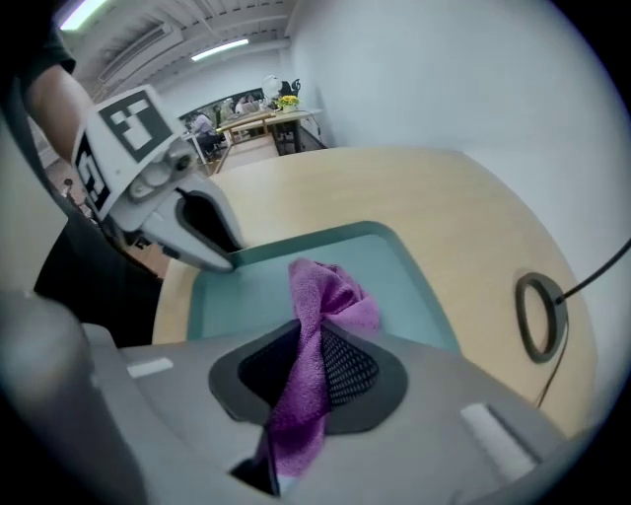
Point (305, 252) or point (287, 340), which one's closer?
point (287, 340)
When you look at this photo, can you tell me which of the two, point (385, 240) or point (335, 140), is positioned farther away from the camera that took it?
point (335, 140)
What's the distance to point (227, 220) from the camera position? Roughly is fine.
15 cm
Where along the depth axis is point (242, 301), counting from the camera? Roughly is fine.
14 cm
Point (326, 157) — depth? Roughly is fine.
33 cm
